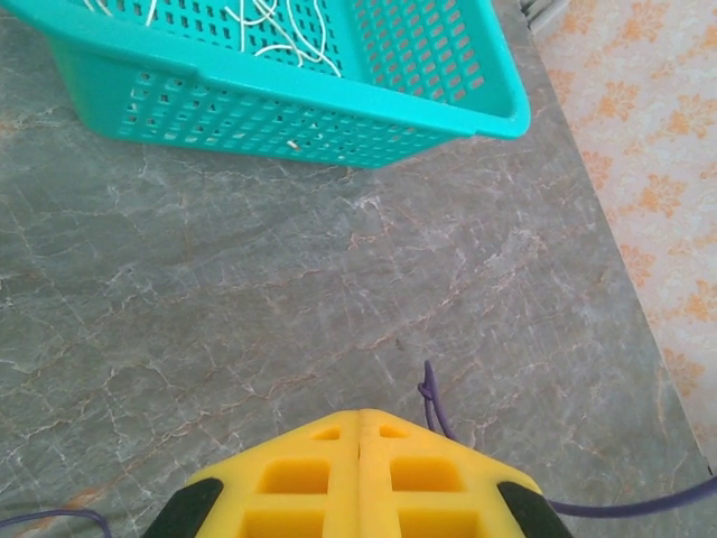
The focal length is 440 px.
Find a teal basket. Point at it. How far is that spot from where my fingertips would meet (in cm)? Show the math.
Where the fingertips would meet: at (358, 433), depth ≈ 9.4 cm
Teal basket: at (415, 75), depth ≈ 31.4 cm
Forward = object depth − fingertip depth = 31.4 − 9.4 = 22.0 cm
Right of the fingertips ≈ 4.3 cm
Down from the fingertips ≈ -17.4 cm
Total distance = √(forward² + right² + down²) = √(22.0² + 4.3² + (-17.4)²) = 28.4 cm
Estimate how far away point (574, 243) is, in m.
0.452
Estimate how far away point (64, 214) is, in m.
0.204
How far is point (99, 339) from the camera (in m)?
0.194
